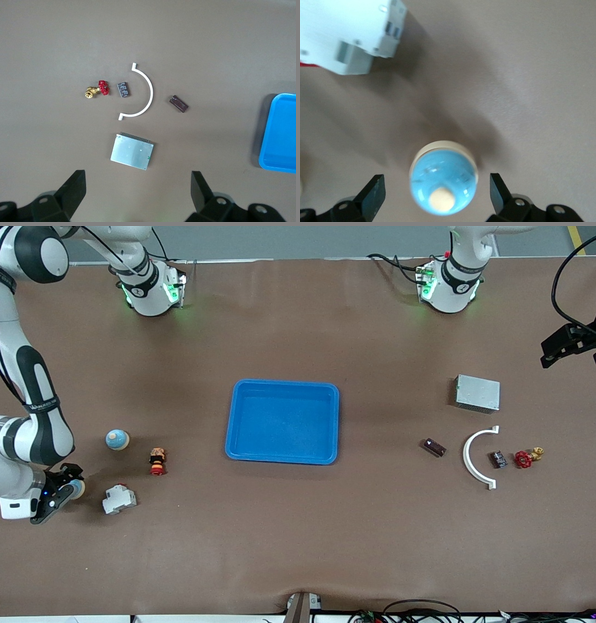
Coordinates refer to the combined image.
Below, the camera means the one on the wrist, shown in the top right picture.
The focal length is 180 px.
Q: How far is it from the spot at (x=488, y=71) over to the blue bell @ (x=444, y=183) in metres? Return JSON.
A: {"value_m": 0.100}
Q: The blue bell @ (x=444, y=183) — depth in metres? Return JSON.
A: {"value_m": 0.139}
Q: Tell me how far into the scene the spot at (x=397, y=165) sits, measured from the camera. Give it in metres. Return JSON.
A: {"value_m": 0.179}
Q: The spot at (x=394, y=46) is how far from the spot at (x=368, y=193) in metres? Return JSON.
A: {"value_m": 0.115}
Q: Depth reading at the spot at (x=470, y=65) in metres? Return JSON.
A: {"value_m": 0.156}
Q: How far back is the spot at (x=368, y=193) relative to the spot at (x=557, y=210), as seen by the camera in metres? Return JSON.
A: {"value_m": 0.025}
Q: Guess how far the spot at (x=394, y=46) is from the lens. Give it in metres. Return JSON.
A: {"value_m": 0.151}
